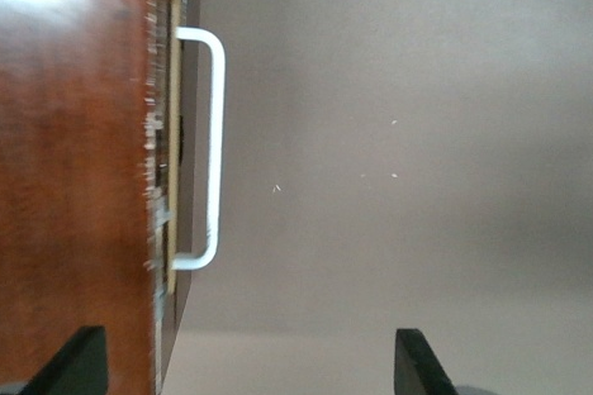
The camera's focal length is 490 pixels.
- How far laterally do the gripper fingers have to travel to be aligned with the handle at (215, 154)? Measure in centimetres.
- Left 3.5 centimetres.
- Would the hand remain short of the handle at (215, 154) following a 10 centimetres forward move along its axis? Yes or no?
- Yes.
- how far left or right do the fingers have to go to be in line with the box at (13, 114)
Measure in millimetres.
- Left 136 millimetres.
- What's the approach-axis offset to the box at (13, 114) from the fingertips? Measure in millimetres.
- Approximately 110 millimetres.
